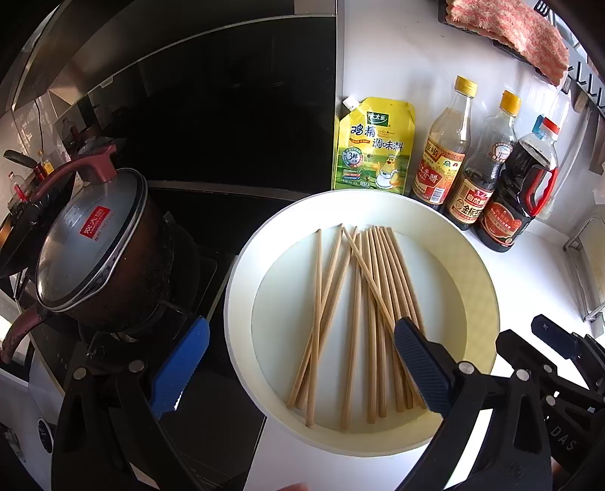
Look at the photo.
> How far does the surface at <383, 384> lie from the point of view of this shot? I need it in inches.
About 7.7 inches.
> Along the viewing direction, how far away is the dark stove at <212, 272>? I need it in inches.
About 11.9 inches.
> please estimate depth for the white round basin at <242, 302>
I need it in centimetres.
About 22.7 centimetres.
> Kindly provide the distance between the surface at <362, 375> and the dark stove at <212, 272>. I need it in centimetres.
About 23.1 centimetres.
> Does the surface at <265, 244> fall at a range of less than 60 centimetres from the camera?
Yes.
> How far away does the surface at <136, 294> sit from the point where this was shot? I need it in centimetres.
About 18.5 centimetres.
